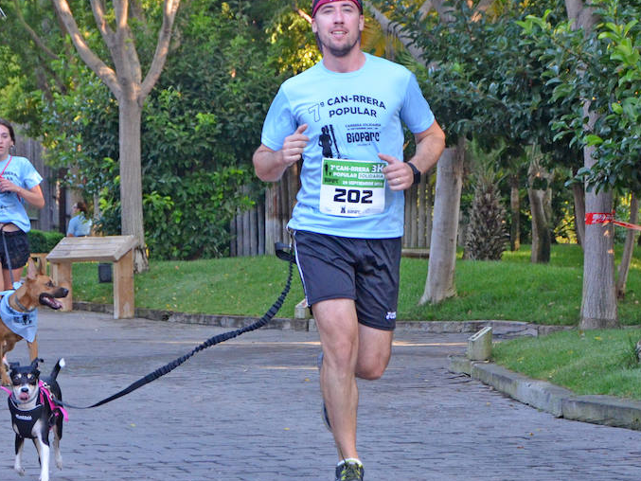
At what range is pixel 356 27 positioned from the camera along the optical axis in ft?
21.5

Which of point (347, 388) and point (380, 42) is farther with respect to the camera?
point (380, 42)

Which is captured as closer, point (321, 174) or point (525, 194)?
point (321, 174)

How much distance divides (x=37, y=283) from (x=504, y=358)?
4.50 meters

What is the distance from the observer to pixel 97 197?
29.1 m

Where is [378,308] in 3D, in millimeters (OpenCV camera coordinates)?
(268, 315, 6552)

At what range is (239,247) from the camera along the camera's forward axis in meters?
30.5

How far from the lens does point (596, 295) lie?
16.2 metres

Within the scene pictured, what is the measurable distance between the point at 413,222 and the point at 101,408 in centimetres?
1966

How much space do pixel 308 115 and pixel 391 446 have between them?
8.09 ft

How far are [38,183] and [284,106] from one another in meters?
5.72

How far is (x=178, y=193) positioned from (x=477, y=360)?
15.8 meters

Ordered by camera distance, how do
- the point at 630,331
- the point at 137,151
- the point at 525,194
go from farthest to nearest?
the point at 525,194 > the point at 137,151 > the point at 630,331

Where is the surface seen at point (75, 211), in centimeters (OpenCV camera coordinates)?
(-585, -69, 3331)

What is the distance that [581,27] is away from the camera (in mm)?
14785

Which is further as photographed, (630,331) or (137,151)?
(137,151)

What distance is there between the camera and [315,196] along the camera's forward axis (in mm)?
6463

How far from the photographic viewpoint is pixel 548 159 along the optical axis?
17656mm

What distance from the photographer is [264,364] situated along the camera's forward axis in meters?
13.7

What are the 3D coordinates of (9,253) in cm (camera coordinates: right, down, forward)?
(-258, 11, 1159)

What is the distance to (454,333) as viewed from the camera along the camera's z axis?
18089mm

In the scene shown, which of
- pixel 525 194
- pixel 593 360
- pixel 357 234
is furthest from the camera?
pixel 525 194

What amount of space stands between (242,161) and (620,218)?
10495 mm
